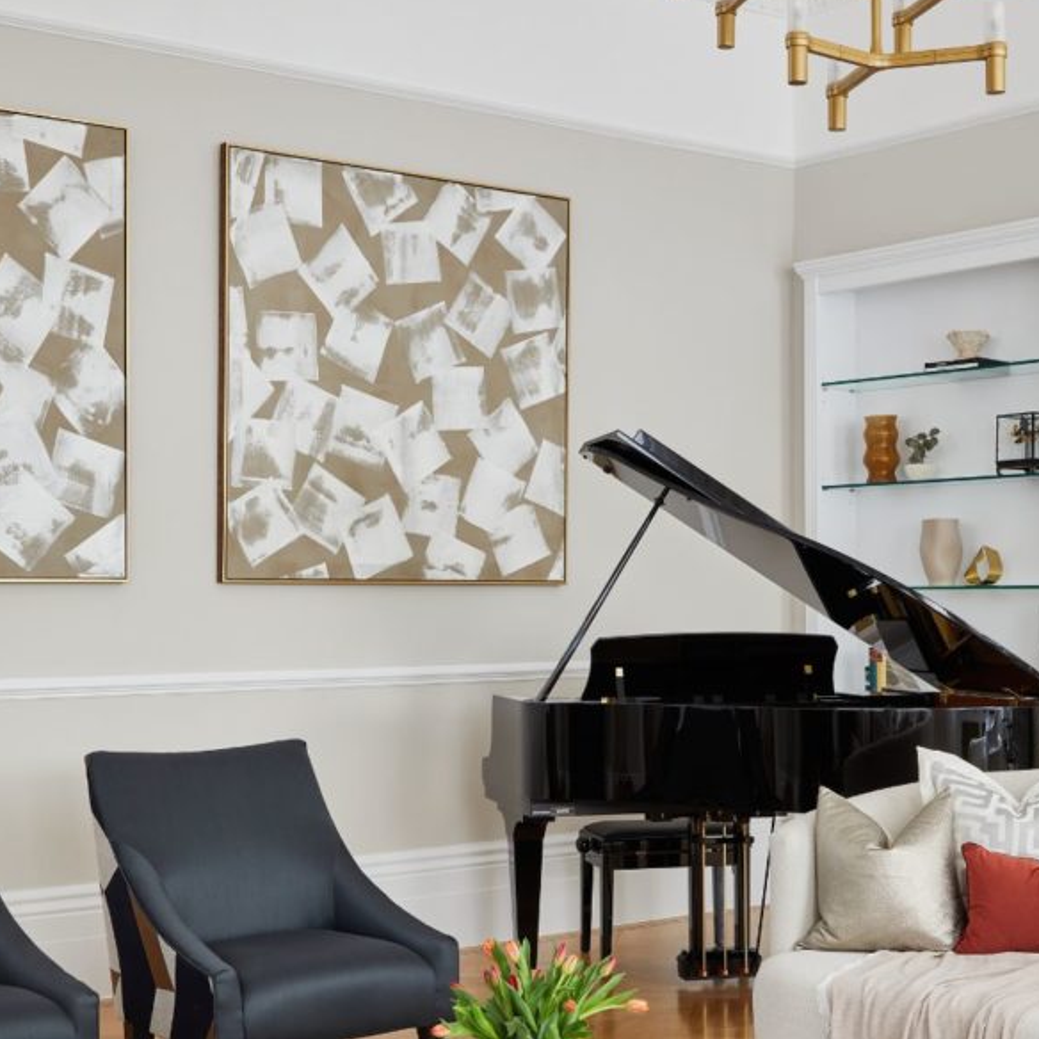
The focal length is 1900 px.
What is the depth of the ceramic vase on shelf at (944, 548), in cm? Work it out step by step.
Edge pixels: (941, 517), (941, 588)
Real size ≈ 26.6 cm
Size in the image = 588 - 517 = 71 px
Depth = focal length * real size / size in the image = 1900 * 26.6 / 71 = 711.8 cm
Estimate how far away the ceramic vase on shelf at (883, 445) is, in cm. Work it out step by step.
Edge pixels: (880, 414), (881, 484)
Real size ≈ 26.9 cm
Size in the image = sqrt((881 - 880)^2 + (484 - 414)^2) = 70 px
Depth = focal length * real size / size in the image = 1900 * 26.9 / 70 = 730.1 cm
